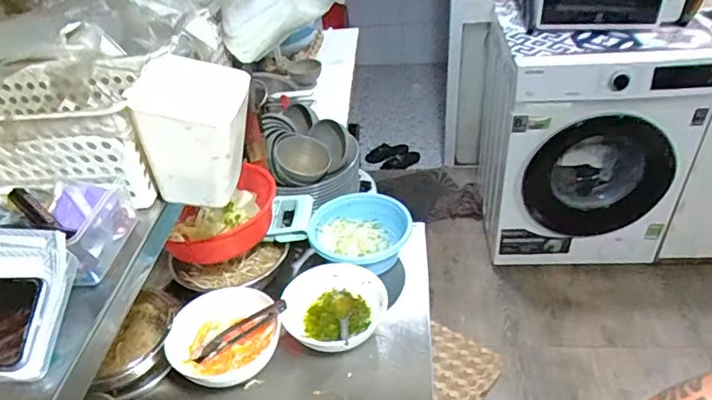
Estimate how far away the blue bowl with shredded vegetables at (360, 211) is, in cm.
100.2
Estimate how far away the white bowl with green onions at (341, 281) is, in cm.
88.3
